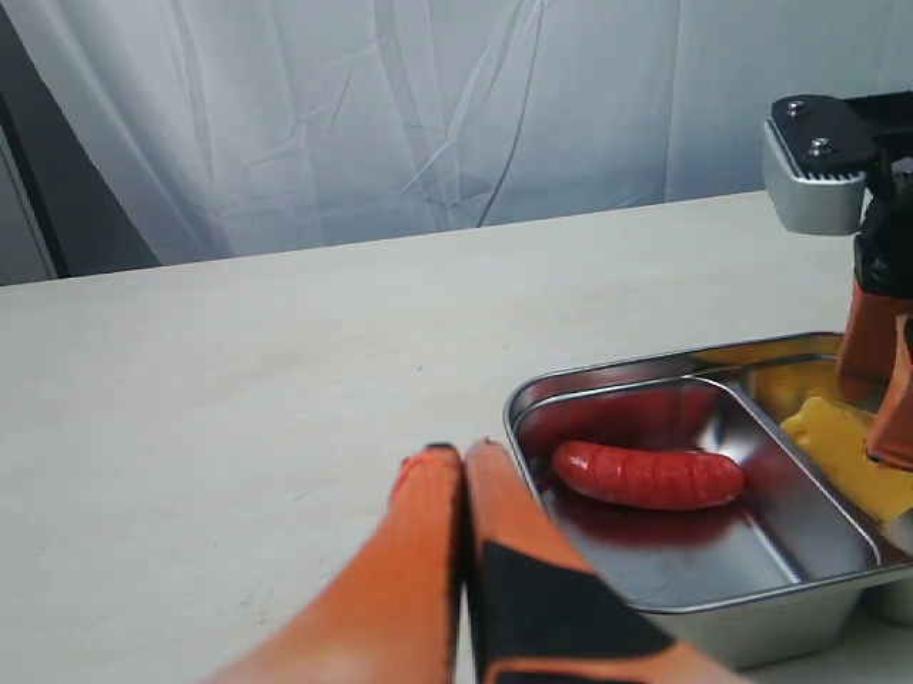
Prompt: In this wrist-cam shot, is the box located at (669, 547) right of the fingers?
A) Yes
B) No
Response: A

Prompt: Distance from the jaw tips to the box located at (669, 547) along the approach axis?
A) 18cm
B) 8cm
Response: A

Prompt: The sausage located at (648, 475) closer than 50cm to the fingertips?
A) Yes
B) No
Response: A

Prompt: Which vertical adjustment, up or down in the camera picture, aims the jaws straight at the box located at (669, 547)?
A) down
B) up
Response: A

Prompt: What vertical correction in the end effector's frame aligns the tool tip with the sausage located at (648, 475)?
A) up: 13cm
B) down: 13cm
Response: B

